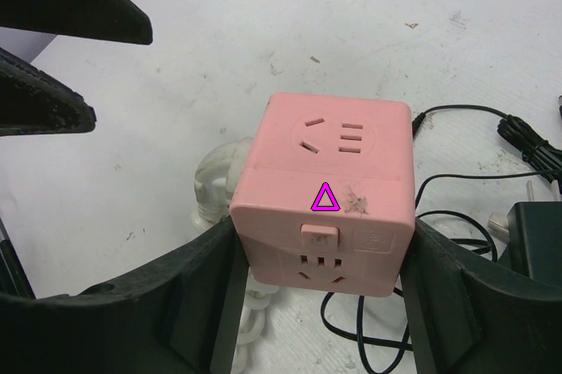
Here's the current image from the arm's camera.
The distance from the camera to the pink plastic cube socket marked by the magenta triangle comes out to 11.0 cm.
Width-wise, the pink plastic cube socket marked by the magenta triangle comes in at 5.6 cm.
